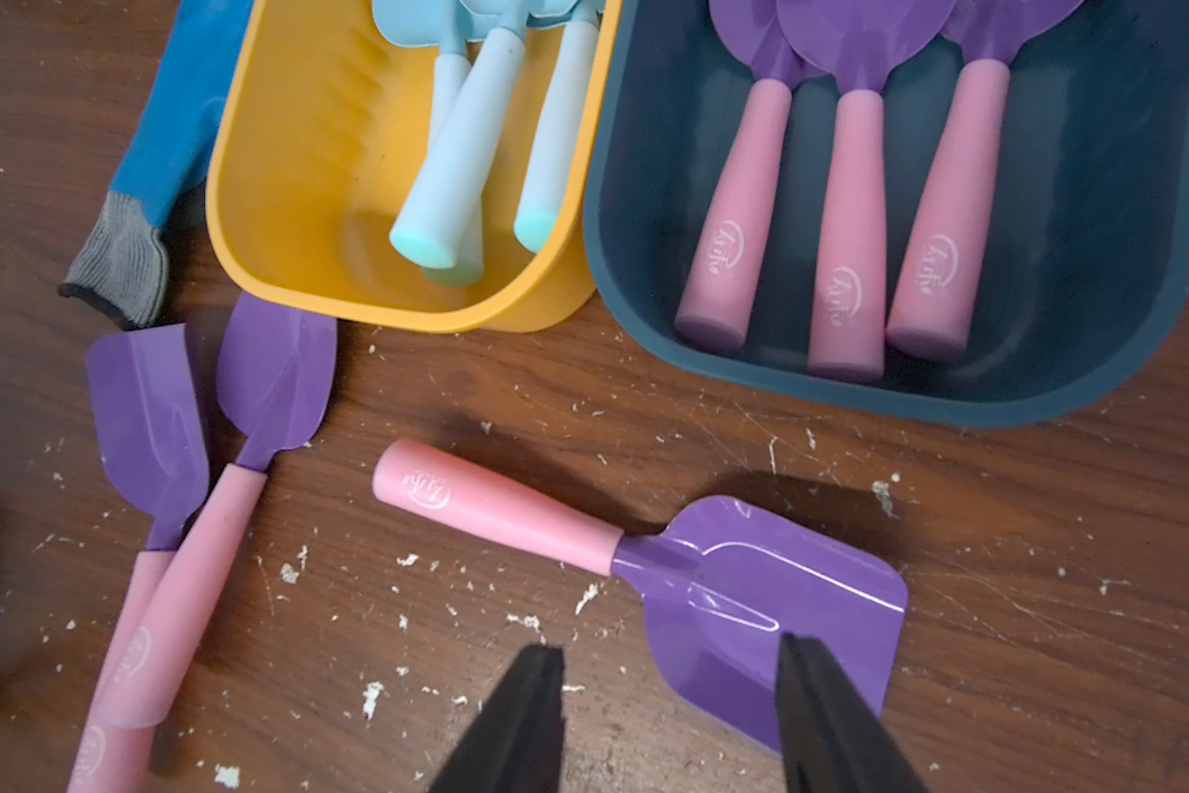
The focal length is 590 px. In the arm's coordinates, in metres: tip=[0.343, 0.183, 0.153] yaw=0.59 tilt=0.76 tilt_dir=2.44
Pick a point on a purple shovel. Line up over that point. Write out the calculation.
Purple shovel: at (775, 597)
Where the gripper would land: (741, 589)
Gap right in the image ≈ 0.012 m
Gap up in the image ≈ -0.002 m
Image right, in the arm's axes = (cos(yaw), sin(yaw)) = (cos(0.59), sin(0.59)) = (0.831, 0.556)
Image up, in the arm's axes = (-sin(yaw), cos(yaw)) = (-0.556, 0.831)
Move = gap right · image right + gap up · image up = 0.012 · (0.831, 0.556) + (-0.002) · (-0.556, 0.831) = (0.011, 0.005) m
Goal = tip + move = (0.343, 0.183) + (0.011, 0.005) = (0.354, 0.188) m
Distance to move = √(0.011² + 0.005²) = 0.012 m
Lined up before moving (within 0.02 m)? 0.012 < 0.02, so yes
